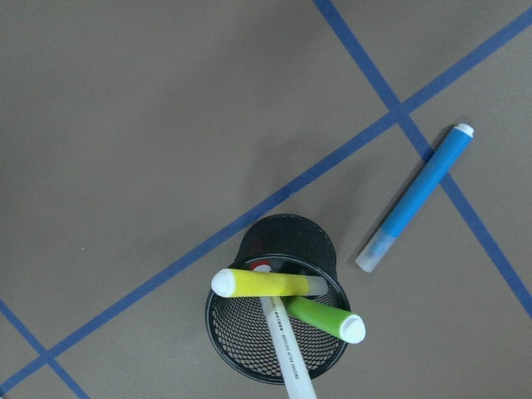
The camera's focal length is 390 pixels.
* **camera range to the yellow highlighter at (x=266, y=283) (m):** 0.240
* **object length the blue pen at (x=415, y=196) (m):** 0.133
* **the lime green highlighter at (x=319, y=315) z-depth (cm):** 23.0
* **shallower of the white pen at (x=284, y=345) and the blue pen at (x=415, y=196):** white pen
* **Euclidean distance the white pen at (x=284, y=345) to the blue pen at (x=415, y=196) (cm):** 15.0
